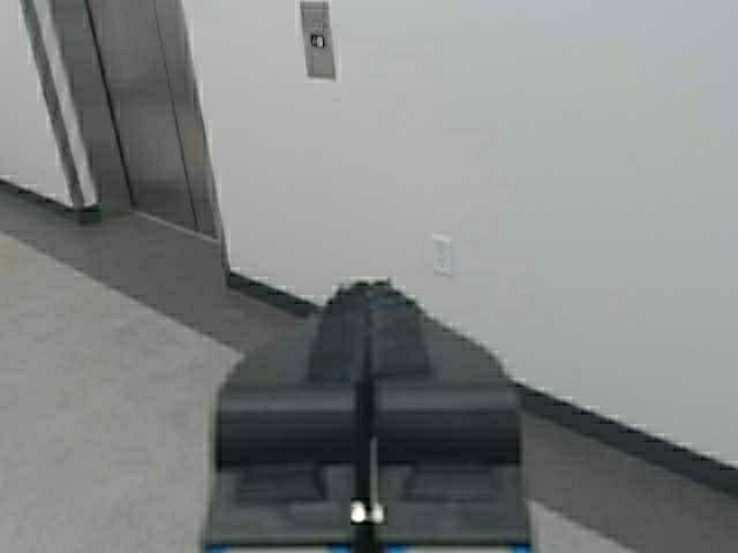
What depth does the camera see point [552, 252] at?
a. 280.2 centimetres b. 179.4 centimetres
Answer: b
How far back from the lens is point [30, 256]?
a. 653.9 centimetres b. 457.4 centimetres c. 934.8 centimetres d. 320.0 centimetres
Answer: d
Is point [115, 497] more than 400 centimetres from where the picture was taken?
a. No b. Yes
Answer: a
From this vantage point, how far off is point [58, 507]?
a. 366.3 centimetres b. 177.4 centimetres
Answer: b
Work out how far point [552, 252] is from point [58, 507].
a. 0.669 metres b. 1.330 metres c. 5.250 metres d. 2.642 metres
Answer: b
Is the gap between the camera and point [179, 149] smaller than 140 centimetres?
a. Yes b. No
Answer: b
